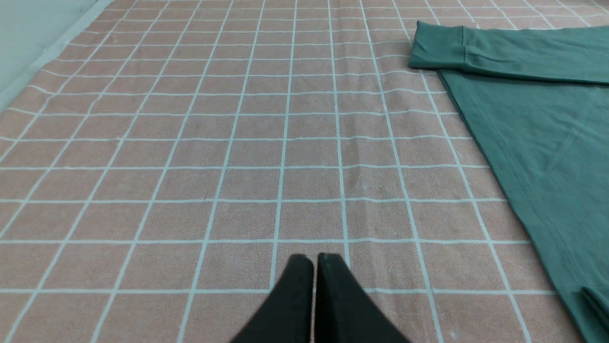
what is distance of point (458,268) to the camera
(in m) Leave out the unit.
0.271
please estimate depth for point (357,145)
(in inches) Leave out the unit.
14.6
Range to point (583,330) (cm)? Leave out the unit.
23.6
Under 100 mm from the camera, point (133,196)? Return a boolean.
False
